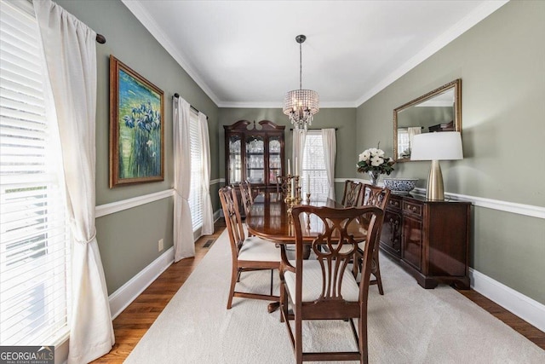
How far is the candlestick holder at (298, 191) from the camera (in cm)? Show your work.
Edge pixels: (297, 175), (297, 203)
True size ≈ 31.8 cm
Size in the image = 203 − 175 = 28 px
Focal length ≈ 230 px
Distance = focal length × true size / size in the image = 230 × 31.8 / 28 = 261.2 cm
